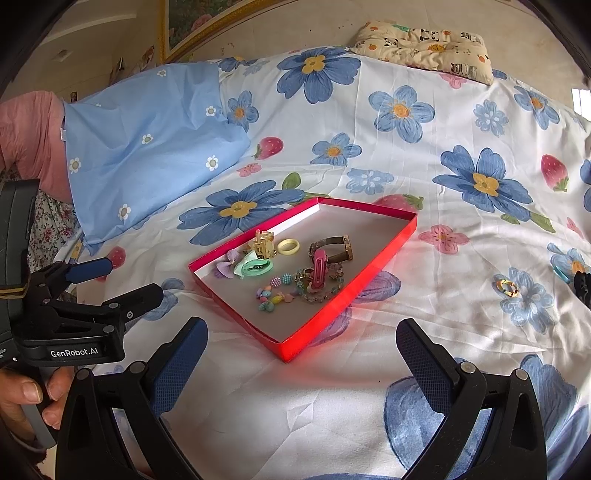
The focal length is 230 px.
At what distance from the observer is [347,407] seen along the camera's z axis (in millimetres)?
120

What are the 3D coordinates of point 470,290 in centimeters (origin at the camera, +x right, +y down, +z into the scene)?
(19.7, 4.3, 20.5)

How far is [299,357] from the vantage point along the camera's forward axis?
175 mm

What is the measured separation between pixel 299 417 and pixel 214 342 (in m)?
0.102

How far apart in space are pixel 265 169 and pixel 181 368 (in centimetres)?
64.4

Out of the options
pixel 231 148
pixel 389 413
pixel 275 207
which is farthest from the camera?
pixel 231 148

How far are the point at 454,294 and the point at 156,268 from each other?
1.399 feet

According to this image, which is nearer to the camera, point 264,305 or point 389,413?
point 389,413

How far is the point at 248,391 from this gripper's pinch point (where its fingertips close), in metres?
0.074

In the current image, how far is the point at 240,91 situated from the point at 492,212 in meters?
0.876

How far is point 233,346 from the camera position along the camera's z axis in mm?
182

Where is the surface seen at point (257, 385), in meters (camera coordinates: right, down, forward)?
(-0.030, 0.096, 0.144)

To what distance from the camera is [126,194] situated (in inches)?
19.08

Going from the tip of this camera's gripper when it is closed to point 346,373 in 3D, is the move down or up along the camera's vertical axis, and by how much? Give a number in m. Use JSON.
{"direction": "down", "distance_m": 0.054}

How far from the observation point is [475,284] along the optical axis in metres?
0.210

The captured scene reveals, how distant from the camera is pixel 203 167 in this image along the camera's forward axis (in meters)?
0.630

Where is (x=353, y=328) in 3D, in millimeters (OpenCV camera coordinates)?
(49, 68, 194)

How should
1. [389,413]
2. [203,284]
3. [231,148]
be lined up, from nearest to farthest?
1. [389,413]
2. [203,284]
3. [231,148]

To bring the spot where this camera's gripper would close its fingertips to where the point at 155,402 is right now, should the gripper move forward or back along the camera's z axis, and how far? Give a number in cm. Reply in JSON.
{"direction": "back", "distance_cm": 7.6}

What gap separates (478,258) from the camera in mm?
246

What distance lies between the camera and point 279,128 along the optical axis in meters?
0.673

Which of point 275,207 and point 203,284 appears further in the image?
point 275,207

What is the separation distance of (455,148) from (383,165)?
214mm

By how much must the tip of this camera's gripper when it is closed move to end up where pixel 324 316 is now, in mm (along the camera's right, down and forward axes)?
(20, 18, 60)

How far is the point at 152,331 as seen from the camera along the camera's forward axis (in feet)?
0.639

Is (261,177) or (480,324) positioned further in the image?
(261,177)

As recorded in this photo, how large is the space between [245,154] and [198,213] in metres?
0.369
